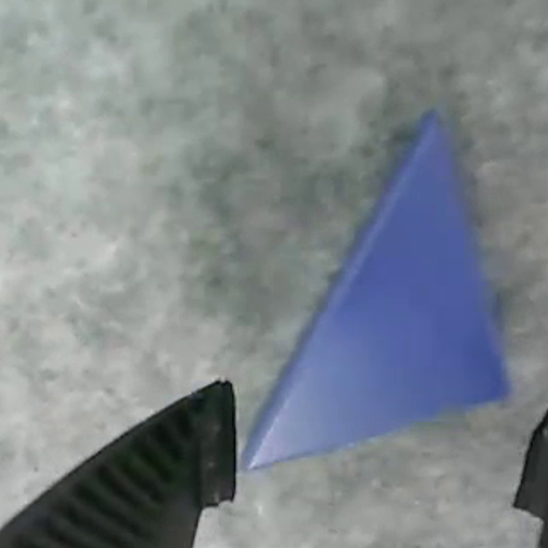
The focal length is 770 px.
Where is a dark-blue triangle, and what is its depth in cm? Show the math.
Pixel: (402, 311)
Endpoints: (331, 285), (507, 383)
Span in the image = sqrt((507 - 331)^2 + (383 - 285)^2) = 201 px
Physical span: about 3.3 cm
Depth = focal length * physical span / span in the image = 770 * 3.3 / 201 = 12.6 cm
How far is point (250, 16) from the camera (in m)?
0.118
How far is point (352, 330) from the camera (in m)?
0.124
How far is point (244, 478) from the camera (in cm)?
14.3
